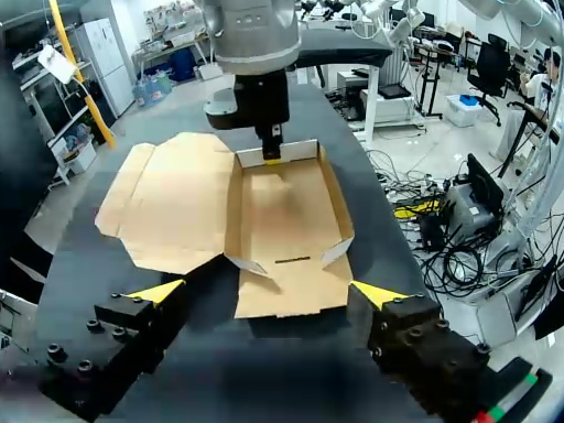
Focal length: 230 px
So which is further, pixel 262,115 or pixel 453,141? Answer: Pixel 453,141.
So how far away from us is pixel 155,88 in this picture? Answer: 2.90m.
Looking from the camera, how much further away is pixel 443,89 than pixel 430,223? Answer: 1.39m.
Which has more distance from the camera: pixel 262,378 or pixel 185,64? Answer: Pixel 185,64.
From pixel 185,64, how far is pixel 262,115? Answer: 4.32m.
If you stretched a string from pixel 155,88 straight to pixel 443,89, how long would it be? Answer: 4.36m.
